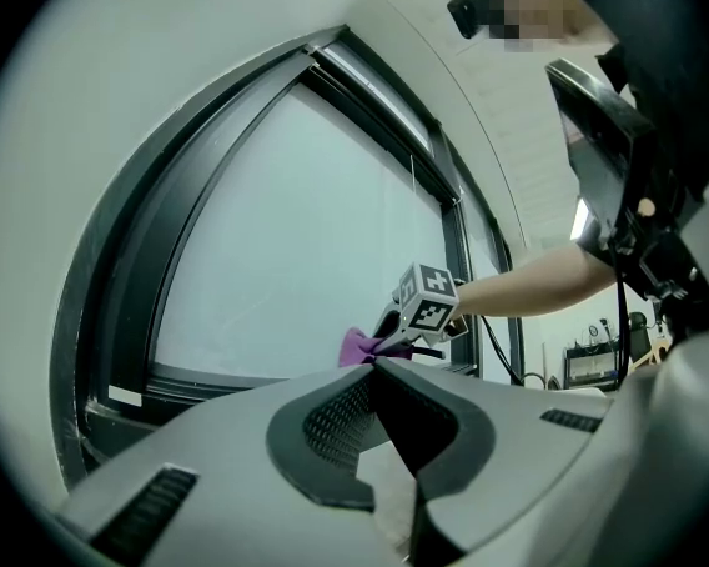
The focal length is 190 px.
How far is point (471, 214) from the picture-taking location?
1324 millimetres

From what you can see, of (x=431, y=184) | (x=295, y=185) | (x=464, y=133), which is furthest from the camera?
(x=464, y=133)

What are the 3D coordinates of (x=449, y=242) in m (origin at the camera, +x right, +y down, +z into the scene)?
(0.405, -0.171, 0.728)

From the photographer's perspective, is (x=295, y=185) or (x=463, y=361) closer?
(x=295, y=185)

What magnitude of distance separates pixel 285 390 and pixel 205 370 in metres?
0.216

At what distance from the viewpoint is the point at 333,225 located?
39.3 cm

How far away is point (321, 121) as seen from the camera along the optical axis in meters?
0.414

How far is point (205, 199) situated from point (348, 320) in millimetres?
323

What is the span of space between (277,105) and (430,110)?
4.565 ft

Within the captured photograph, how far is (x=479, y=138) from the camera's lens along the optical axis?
1.126 meters

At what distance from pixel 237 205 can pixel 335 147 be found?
31.8 centimetres

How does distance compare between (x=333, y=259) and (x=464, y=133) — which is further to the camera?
(x=464, y=133)

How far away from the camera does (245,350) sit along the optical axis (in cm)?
24.6

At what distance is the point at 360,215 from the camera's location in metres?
0.450

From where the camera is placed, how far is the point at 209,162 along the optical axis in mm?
181

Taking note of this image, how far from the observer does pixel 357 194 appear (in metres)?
0.457

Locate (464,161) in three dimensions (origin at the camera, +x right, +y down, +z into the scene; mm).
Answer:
(1003, -1119, 1358)

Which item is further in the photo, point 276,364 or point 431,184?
point 431,184

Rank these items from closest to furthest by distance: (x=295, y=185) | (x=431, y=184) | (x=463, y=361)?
1. (x=295, y=185)
2. (x=463, y=361)
3. (x=431, y=184)

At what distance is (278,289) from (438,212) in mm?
761

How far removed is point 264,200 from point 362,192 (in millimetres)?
267

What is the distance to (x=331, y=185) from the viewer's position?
15.98 inches

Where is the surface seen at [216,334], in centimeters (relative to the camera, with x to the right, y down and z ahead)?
(-18.7, 7.0, 22.6)
